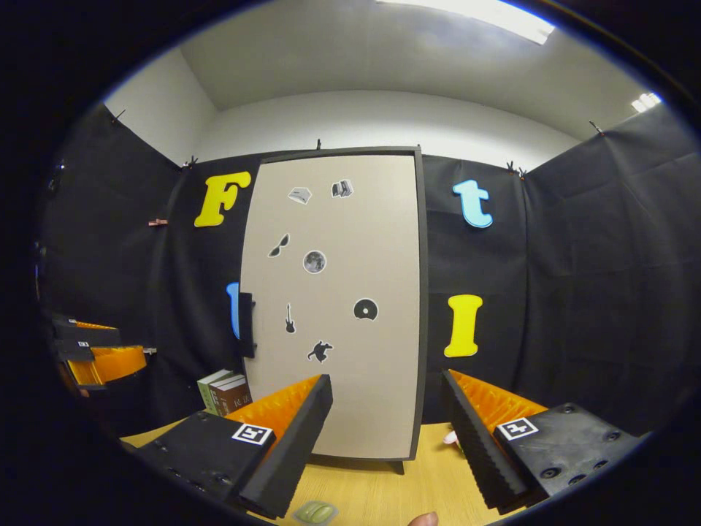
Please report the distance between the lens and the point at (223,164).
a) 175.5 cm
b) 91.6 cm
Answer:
b
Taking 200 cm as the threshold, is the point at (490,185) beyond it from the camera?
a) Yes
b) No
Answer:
b
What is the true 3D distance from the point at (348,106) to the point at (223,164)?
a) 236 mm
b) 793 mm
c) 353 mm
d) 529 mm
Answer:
b
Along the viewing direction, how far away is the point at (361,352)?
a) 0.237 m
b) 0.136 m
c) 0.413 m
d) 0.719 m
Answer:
c
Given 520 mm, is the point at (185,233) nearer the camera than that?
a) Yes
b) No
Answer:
b
